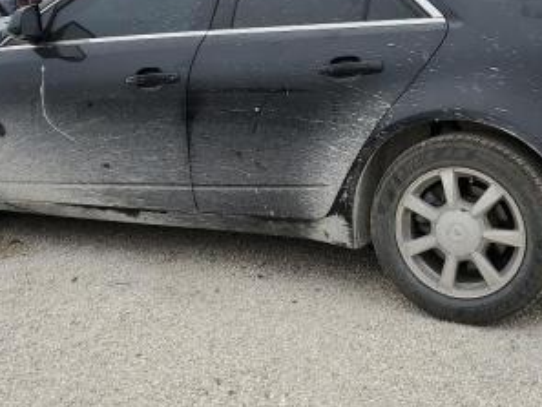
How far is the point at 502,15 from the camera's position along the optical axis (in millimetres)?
3409

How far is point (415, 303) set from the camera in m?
3.71

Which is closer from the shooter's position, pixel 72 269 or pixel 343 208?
pixel 343 208

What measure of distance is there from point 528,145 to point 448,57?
0.45 m

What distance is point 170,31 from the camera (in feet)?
13.5

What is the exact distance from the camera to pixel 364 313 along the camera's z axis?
3.76 meters

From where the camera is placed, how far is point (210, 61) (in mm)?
3921

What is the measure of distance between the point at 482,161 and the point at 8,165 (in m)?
2.37

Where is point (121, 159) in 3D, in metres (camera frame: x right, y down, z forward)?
(-0.68, -0.20, 4.20)

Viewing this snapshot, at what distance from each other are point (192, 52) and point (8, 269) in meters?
1.42

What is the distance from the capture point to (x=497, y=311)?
348cm

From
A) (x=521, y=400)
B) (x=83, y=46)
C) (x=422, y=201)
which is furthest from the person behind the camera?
(x=83, y=46)

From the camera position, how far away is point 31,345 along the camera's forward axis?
3603 mm

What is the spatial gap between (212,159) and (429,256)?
1.01m

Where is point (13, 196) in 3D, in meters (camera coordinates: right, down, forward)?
(-1.27, -0.04, 4.61)

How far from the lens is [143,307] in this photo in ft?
12.9

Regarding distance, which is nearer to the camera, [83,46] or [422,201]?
[422,201]

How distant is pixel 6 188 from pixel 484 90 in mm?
2465

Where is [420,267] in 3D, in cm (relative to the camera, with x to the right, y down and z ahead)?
(59, 25, 363)

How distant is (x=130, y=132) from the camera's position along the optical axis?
163 inches

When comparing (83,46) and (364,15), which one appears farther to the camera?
(83,46)

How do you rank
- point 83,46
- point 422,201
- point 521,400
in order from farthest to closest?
1. point 83,46
2. point 422,201
3. point 521,400

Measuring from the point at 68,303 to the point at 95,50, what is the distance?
117 cm
